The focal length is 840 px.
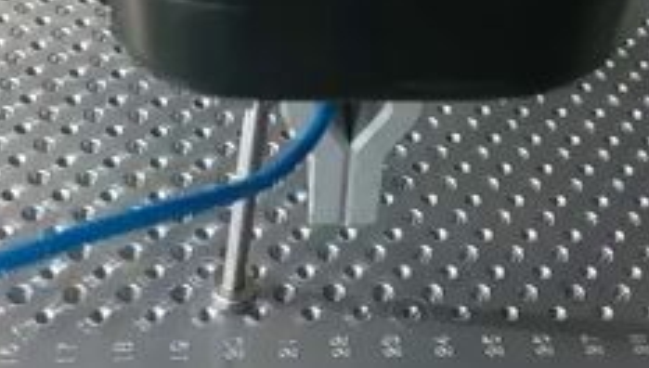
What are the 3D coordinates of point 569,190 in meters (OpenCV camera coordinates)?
(0.112, 0.003, 0.396)

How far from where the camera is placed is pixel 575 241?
374 mm

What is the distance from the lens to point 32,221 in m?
0.34

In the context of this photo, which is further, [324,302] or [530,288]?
[530,288]

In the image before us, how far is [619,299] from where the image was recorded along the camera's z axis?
0.36m

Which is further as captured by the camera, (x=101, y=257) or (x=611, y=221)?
(x=611, y=221)

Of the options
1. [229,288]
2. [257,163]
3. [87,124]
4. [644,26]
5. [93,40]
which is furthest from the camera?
[644,26]

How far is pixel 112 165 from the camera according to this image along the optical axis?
1.208ft

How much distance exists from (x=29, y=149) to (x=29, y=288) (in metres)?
0.07

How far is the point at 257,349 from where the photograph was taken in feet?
1.02

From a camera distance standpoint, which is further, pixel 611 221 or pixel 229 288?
pixel 611 221

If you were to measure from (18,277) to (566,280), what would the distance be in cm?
22.0

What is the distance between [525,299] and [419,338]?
0.05m

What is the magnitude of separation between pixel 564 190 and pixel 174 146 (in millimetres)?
179

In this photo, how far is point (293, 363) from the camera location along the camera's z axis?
1.020ft

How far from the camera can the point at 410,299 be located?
0.34 meters

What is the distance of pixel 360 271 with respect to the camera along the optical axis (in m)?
0.35

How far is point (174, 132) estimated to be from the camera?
38.3 cm

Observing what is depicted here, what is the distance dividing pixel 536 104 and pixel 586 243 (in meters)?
0.09

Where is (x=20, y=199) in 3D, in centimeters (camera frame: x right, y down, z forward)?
(-12.5, 0.6, 34.3)

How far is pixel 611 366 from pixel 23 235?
23.4 cm

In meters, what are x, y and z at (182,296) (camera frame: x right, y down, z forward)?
(-0.055, 0.044, 0.327)

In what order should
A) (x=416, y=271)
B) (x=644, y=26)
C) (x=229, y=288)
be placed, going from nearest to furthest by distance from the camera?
(x=229, y=288) < (x=416, y=271) < (x=644, y=26)
